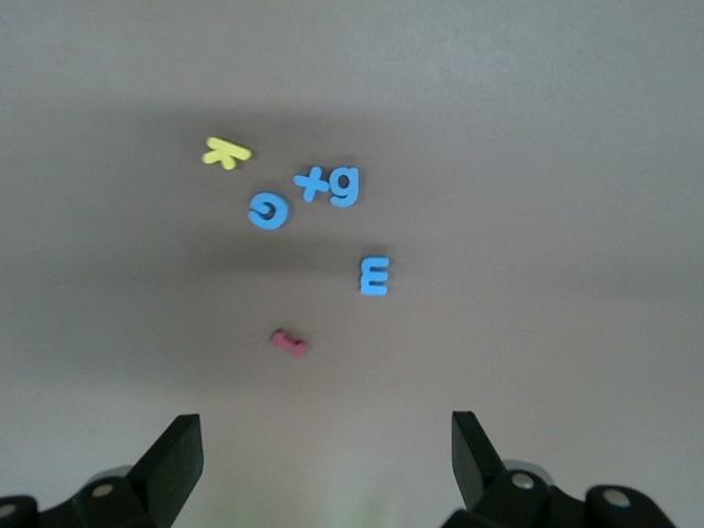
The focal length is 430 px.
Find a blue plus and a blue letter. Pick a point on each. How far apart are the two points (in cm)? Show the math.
Blue plus: at (311, 182), depth ≈ 34.9 cm
Blue letter: at (270, 206), depth ≈ 36.2 cm
Offset in the image plane ≈ 4.1 cm
Depth offset = 36.2 - 34.9 = 1.3 cm
Distance = √(offset in the image plane² + depth offset²) = √(4.1² + 1.3²) = 4.3 cm
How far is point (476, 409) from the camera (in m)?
0.445
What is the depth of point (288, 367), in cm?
42.9
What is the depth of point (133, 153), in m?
0.349
